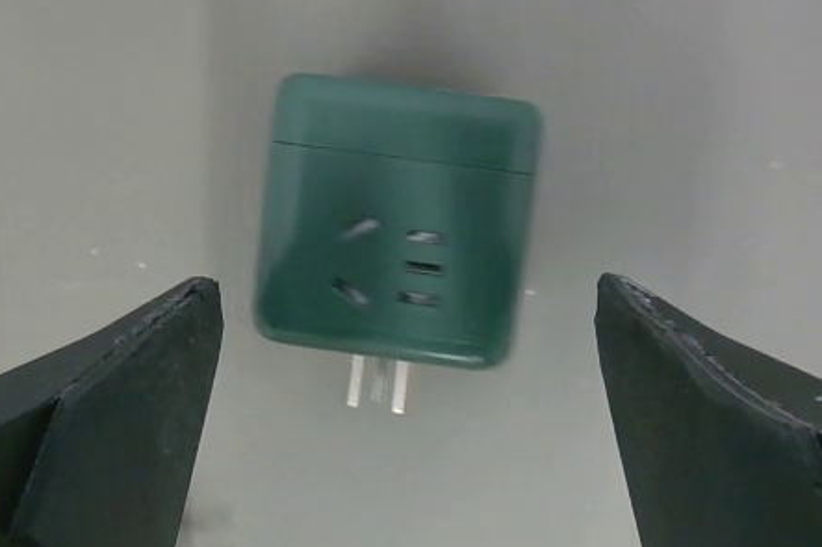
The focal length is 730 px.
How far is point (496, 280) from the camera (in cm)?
15.8
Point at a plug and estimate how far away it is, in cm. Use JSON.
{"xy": [398, 195], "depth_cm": 15.7}
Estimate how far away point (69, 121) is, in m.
0.206
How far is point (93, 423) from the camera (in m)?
0.092
